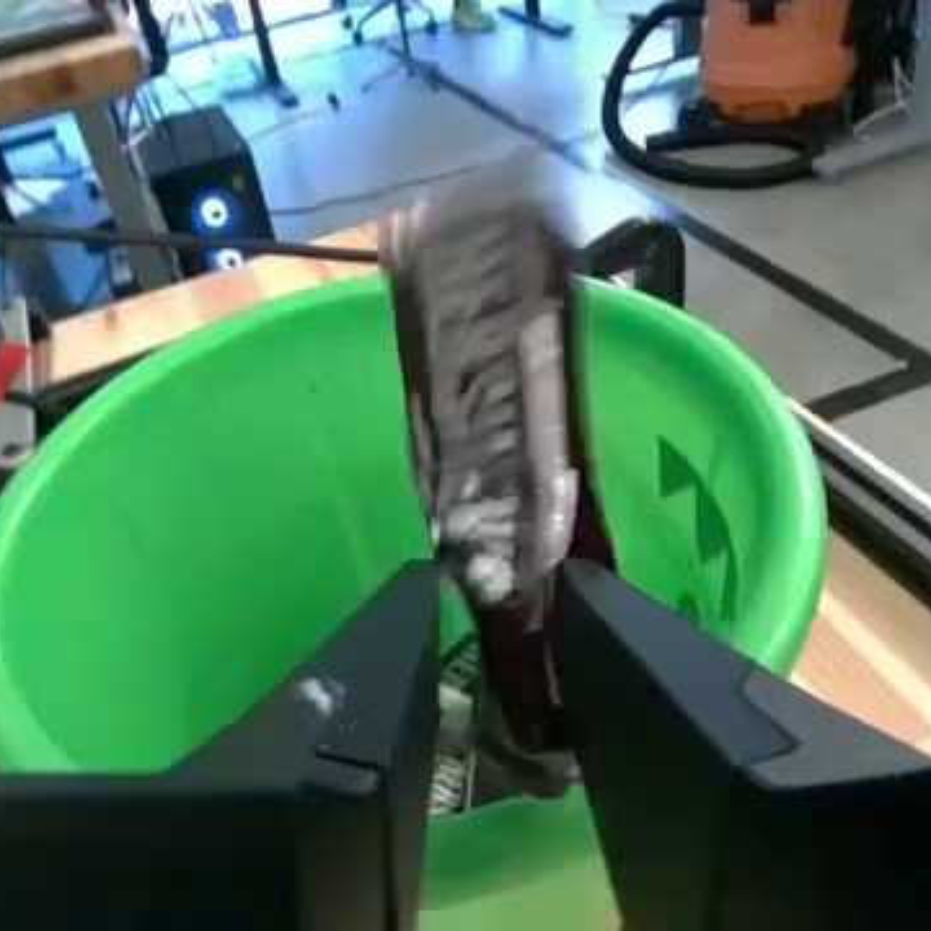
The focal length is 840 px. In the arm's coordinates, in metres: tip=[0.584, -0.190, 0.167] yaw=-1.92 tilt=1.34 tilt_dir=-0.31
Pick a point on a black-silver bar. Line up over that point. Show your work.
Black-silver bar: pixel (490, 440)
Spot straight below the gripper: (518, 603)
Offset right in the image ≈ -0.002 m
Offset up in the image ≈ 0.008 m
Image right, in the arm's axes = (cos(yaw), sin(yaw)) = (cos(-1.92), sin(-1.92)) = (-0.342, -0.940)
Image up, in the arm's axes = (-sin(yaw), cos(yaw)) = (0.940, -0.342)
Move = offset right × image right + offset up × image up = -0.002 × (-0.342, -0.940) + 0.008 × (0.940, -0.342) = (0.008, -0.001) m
Goal = tip + move = (0.584, -0.190) + (0.008, -0.001) = (0.592, -0.191) m
Length of the move = √(0.008² + (-0.001)²) = 0.008 m
Lined up already (within 0.02 m)? 0.008 < 0.02, so yes
